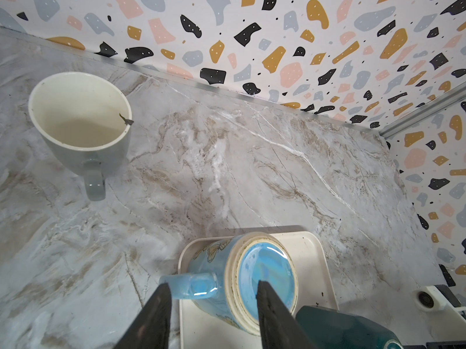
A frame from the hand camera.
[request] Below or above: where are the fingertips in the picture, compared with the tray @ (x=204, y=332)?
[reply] Above
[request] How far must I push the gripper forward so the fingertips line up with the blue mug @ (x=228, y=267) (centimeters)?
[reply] 6.4 centimeters
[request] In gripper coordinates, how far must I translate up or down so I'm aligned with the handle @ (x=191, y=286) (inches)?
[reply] Down: 2.6 inches
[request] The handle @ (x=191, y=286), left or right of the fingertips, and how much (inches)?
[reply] Left: 0.8 inches
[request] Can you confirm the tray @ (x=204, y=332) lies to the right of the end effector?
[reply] No
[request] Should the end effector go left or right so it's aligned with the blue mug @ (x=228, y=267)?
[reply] Right
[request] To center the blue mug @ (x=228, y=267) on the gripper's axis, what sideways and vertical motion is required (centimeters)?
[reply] Right: 1.3 centimeters; down: 5.3 centimeters
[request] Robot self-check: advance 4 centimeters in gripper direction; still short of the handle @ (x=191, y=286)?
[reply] Yes
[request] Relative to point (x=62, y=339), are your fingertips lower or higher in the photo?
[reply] Higher
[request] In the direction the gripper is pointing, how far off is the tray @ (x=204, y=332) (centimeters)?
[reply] 8.3 centimeters
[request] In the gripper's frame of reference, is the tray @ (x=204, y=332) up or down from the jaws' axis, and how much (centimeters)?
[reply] Down: 18.3 centimeters
